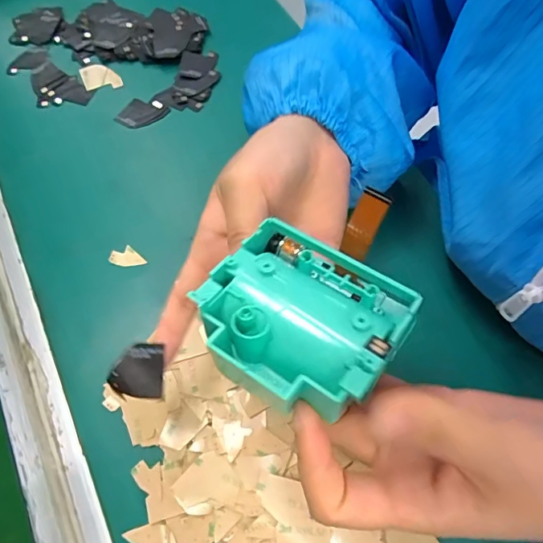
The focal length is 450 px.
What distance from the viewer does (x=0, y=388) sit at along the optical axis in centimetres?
29.0

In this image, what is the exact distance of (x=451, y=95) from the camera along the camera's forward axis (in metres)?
0.255

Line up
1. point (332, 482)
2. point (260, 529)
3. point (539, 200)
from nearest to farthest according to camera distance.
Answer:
point (332, 482) → point (539, 200) → point (260, 529)

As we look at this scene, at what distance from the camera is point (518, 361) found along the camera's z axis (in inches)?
11.92

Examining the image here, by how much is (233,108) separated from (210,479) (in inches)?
11.74

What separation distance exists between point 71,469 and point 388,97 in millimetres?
306

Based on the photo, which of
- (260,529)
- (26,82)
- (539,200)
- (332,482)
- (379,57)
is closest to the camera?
(332,482)

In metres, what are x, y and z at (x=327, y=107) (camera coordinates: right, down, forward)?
(0.032, -0.093, 0.253)

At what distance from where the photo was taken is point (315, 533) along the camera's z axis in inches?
9.59

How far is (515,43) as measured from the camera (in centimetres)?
22.1

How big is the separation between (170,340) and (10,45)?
36.9 centimetres

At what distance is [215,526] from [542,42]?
29.6 cm

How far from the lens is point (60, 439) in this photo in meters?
0.276

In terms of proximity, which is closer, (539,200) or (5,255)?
(539,200)

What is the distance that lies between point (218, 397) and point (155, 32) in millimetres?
342

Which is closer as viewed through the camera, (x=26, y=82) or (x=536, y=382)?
(x=536, y=382)

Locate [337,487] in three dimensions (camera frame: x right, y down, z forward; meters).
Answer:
(0.024, 0.078, 0.162)

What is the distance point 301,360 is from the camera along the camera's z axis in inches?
6.52

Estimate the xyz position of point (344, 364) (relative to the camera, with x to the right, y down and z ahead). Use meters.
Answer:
(0.026, 0.033, 0.159)

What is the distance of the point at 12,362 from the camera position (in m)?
0.295

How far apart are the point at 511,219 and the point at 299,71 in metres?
0.142

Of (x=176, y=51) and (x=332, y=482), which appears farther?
(x=176, y=51)

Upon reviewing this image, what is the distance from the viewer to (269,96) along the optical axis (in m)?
0.263
